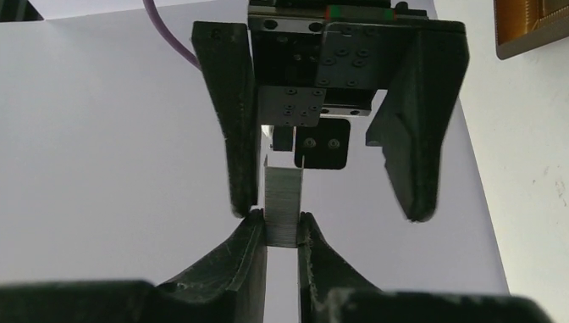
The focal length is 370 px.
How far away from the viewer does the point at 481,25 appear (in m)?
0.635

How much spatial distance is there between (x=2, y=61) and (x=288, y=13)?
3.171 ft

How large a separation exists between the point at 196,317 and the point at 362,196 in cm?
67.0

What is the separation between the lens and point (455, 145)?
71.8 centimetres

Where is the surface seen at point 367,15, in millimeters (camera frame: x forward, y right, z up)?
(156, 35, 61)

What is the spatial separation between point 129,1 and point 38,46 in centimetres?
23.4

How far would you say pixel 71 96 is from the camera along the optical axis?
815mm

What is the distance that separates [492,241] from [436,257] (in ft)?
0.359

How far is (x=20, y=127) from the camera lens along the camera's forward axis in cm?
79.5

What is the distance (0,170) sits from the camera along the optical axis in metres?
0.762

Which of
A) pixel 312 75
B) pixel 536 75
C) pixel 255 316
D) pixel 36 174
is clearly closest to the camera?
pixel 255 316

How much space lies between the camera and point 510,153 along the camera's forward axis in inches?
22.78

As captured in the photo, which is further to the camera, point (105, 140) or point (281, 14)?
point (105, 140)

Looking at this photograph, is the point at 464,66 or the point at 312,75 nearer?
the point at 464,66

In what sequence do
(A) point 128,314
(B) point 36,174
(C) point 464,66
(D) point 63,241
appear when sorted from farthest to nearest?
(B) point 36,174
(D) point 63,241
(C) point 464,66
(A) point 128,314

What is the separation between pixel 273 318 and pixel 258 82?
527 mm

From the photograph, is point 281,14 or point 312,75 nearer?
point 281,14

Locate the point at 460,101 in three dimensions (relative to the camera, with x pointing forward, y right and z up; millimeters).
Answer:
(746, 363, 124)

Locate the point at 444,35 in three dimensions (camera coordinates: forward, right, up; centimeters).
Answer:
(14.9, 6.6, 5.1)

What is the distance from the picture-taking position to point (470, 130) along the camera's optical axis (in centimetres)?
71.5

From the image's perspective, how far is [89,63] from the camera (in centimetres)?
84.4

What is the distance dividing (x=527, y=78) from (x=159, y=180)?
2.143 ft

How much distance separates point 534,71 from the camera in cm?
49.7
